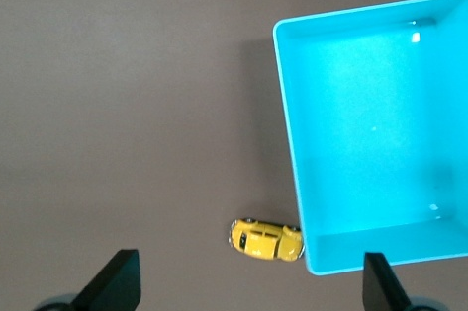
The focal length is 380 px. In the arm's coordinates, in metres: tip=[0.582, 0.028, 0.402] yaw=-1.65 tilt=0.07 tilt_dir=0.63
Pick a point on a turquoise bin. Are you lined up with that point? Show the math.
Turquoise bin: pixel (382, 81)
Where the gripper would land: (282, 144)
Offset right in the picture ≈ 0.145 m
Offset up in the picture ≈ 0.091 m
Picture right, in the arm's axes = (cos(yaw), sin(yaw)) = (cos(-1.65), sin(-1.65)) = (-0.079, -0.997)
Picture up, in the arm's axes = (-sin(yaw), cos(yaw)) = (0.997, -0.079)
Move = offset right · picture right + offset up · picture up = 0.145 · (-0.079, -0.997) + 0.091 · (0.997, -0.079) = (0.079, -0.152) m
Goal = tip + move = (0.582, 0.028) + (0.079, -0.152) = (0.661, -0.124) m
Length of the move = √(0.079² + (-0.152)²) = 0.171 m
Lined up (within 0.02 m)? 0.171 ≥ 0.02, so no
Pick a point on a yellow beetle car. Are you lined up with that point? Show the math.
Yellow beetle car: pixel (268, 241)
Where the gripper would land: (282, 144)
Offset right in the picture ≈ -0.020 m
Offset up in the picture ≈ -0.138 m
Picture right, in the arm's axes = (cos(yaw), sin(yaw)) = (cos(-1.65), sin(-1.65)) = (-0.079, -0.997)
Picture up, in the arm's axes = (-sin(yaw), cos(yaw)) = (0.997, -0.079)
Move = offset right · picture right + offset up · picture up = -0.020 · (-0.079, -0.997) + (-0.138) · (0.997, -0.079) = (-0.136, 0.031) m
Goal = tip + move = (0.582, 0.028) + (-0.136, 0.031) = (0.446, 0.059) m
Length of the move = √((-0.136)² + 0.031²) = 0.139 m
Lined up (within 0.02 m)? 0.139 ≥ 0.02, so no
